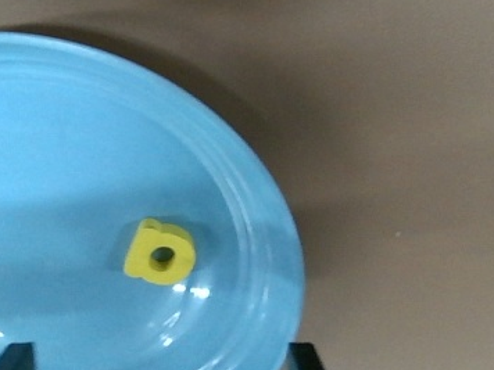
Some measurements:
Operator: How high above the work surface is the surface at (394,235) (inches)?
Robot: Approx. 0.0 inches
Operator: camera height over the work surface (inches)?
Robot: Approx. 7.0 inches
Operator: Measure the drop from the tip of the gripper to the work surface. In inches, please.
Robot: Approx. 2.3 inches
